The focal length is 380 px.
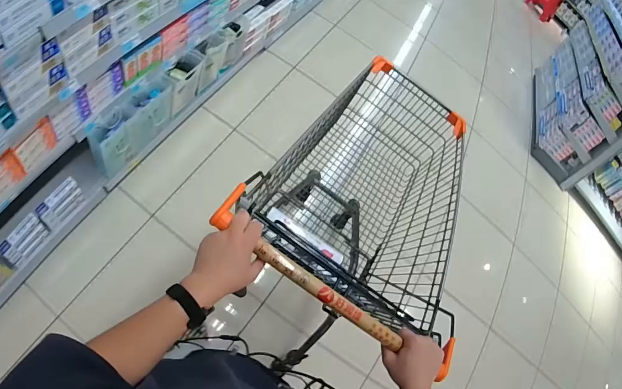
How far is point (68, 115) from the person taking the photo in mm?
1041

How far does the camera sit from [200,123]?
1.717m

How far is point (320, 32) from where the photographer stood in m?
2.549

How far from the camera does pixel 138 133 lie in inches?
53.02

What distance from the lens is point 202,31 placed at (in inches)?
57.85

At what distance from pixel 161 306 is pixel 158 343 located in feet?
0.168

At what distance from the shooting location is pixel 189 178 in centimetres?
163.7

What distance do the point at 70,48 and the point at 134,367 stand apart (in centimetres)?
88.7

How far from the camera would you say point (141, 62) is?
48.02 inches

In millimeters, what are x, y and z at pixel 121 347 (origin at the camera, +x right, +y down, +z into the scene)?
(-218, 193, 393)

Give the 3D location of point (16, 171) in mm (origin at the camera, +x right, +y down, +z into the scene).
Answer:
(-898, -59, 914)

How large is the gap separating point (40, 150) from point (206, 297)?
35.32 inches

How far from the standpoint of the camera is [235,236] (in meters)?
0.544

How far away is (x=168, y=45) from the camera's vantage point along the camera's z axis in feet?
4.280

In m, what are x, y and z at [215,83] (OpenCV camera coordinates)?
(-0.447, -0.534, 1.725)
